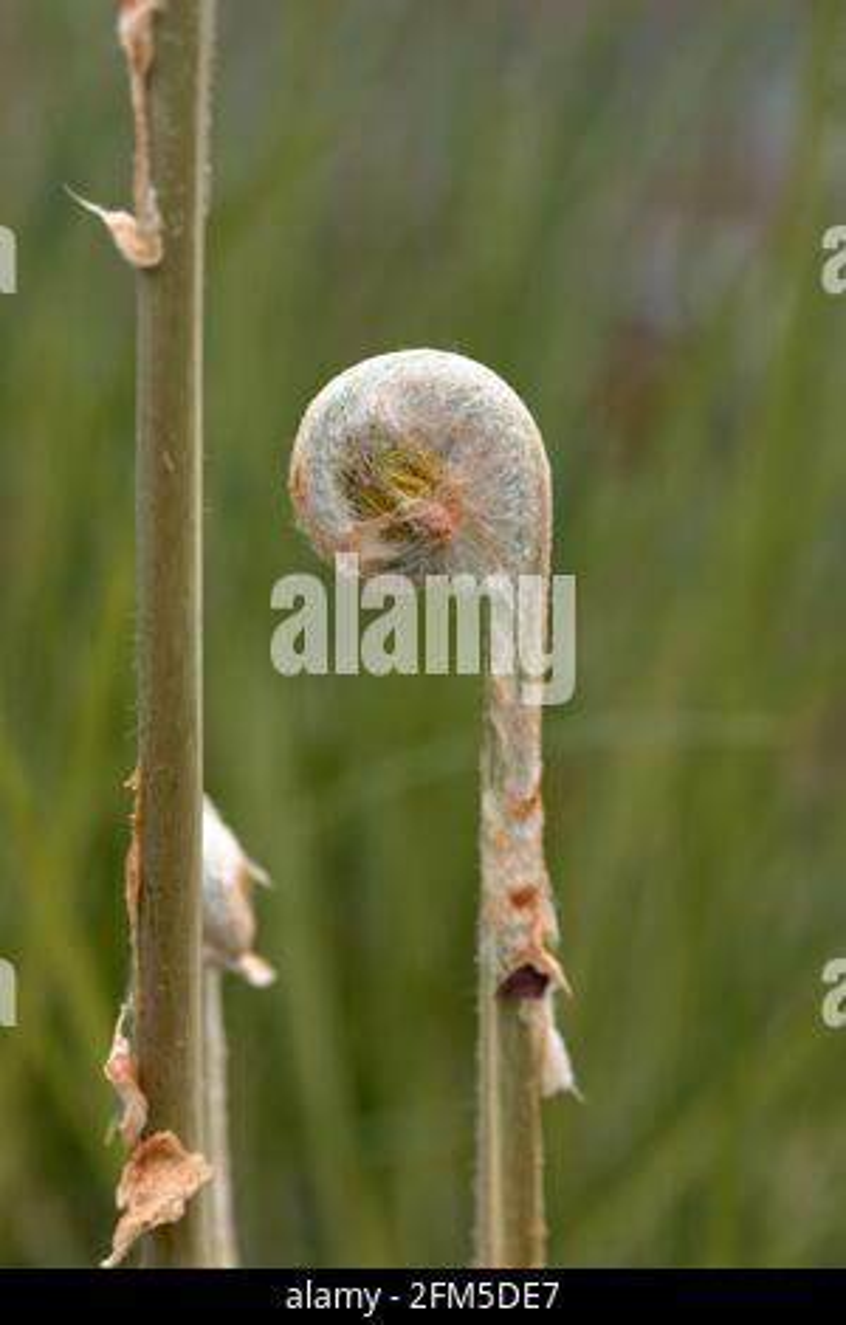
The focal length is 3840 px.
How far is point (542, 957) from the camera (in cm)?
41.1
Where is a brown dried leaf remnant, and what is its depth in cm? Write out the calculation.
Location: (156, 1191)
Edge pixels: (105, 1267), (181, 1143)
Size in pixels = sqrt((181 - 105)^2 + (1267 - 1143)^2) = 145 px
Real size: about 1.5 cm
Depth = focal length * real size / size in pixels = 3840 * 1.5 / 145 = 39.7 cm
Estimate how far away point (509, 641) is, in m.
0.407
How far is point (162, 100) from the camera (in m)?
0.356
